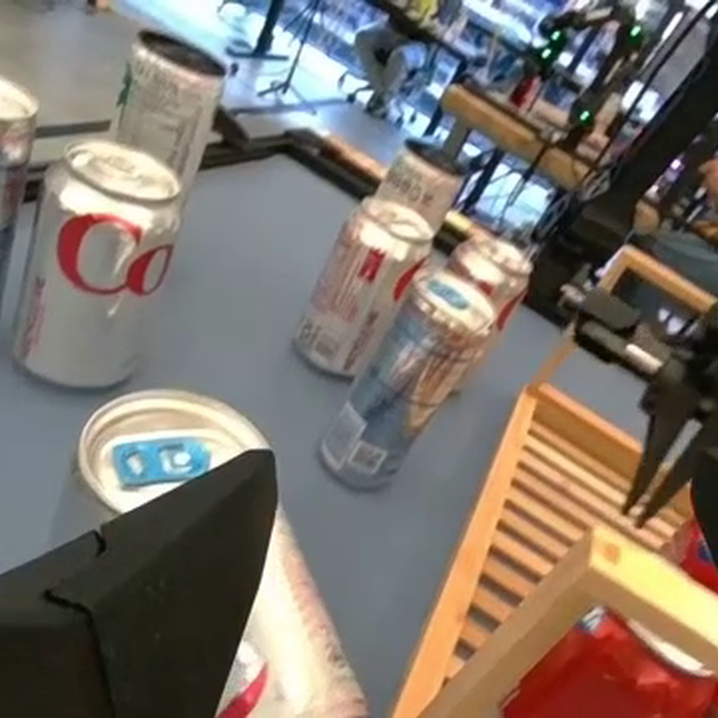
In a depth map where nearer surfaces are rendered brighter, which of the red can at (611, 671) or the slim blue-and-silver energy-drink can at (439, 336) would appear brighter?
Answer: The red can
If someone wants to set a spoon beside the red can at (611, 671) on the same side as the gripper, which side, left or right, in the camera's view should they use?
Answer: Left
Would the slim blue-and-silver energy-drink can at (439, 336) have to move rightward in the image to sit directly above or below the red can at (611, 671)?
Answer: Yes
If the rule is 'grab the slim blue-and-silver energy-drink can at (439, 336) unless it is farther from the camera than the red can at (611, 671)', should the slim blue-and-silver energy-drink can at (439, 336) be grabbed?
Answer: No
